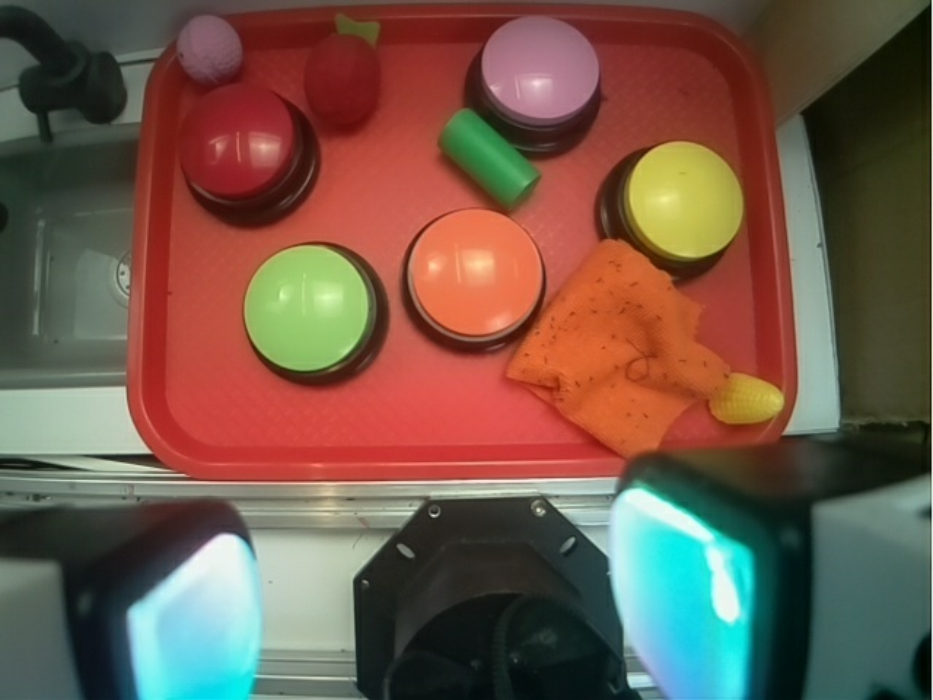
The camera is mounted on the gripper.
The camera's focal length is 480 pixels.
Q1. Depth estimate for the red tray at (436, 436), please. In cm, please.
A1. 29.9 centimetres.

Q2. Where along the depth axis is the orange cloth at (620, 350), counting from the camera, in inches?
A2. 11.1 inches.

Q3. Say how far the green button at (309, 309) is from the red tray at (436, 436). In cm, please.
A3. 10.8 centimetres.

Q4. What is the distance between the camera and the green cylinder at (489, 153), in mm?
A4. 283 millimetres.

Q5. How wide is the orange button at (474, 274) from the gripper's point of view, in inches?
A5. 3.2 inches.

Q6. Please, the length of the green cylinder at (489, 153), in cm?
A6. 6.5 centimetres.

